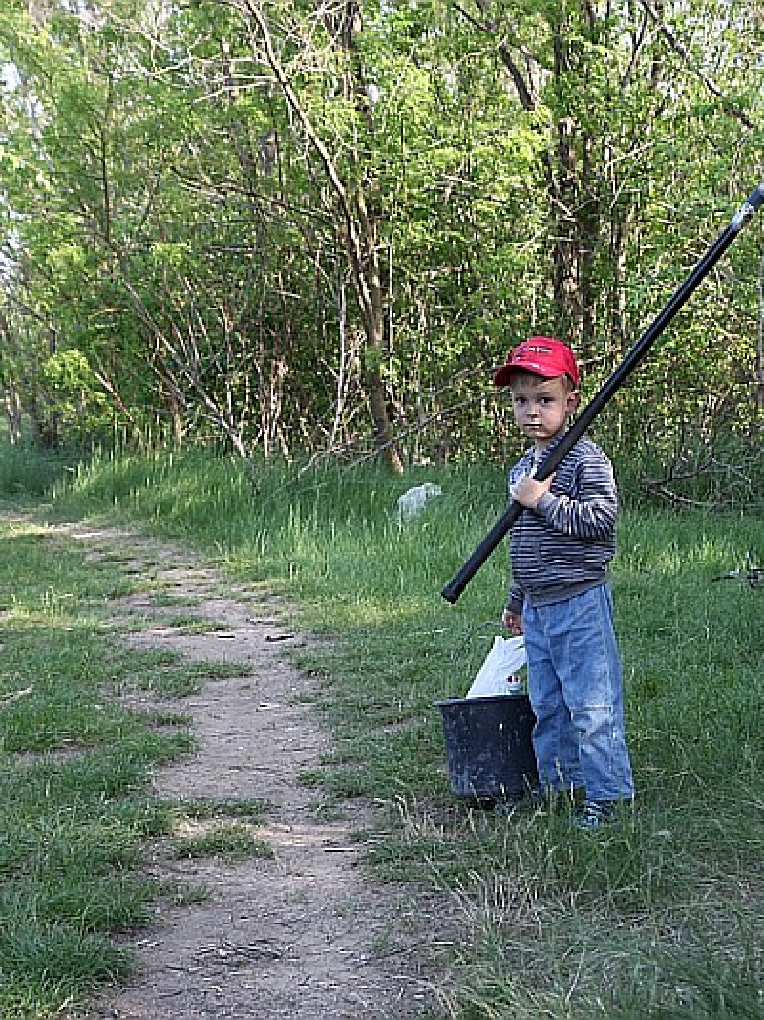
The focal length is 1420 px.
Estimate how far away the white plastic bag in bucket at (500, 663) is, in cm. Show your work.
Opposite edges: (520, 636), (490, 697)
Physical size ≈ 22.2 cm
Size in pixels = √((520 - 490)² + (697 - 636)²) = 68 px
Depth = focal length · physical size / size in pixels = 1420 · 22.2 / 68 = 463.6 cm
